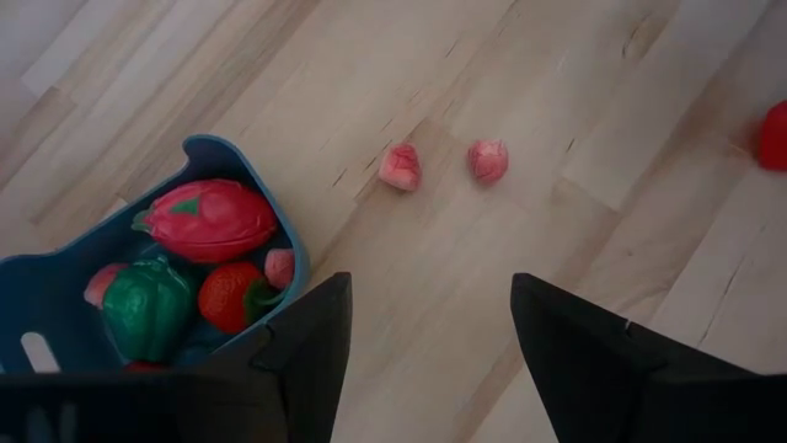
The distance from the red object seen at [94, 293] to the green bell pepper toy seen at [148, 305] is 5.3 centimetres.
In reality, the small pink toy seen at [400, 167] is 2.4 centimetres wide.
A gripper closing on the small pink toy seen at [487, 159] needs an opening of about 2.3 centimetres.
